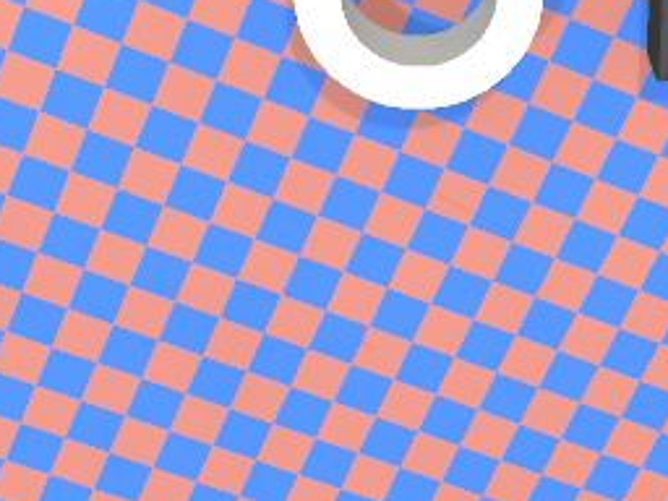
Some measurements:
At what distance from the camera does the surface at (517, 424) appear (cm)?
I'd say 44.1 cm.
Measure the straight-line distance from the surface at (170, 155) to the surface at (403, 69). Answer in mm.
It comes to 60 mm.
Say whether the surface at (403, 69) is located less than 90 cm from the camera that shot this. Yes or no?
yes
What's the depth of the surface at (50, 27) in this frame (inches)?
Around 15.7 in.
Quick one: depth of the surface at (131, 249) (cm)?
Looks like 42.3 cm.
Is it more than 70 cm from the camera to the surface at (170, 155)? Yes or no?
no
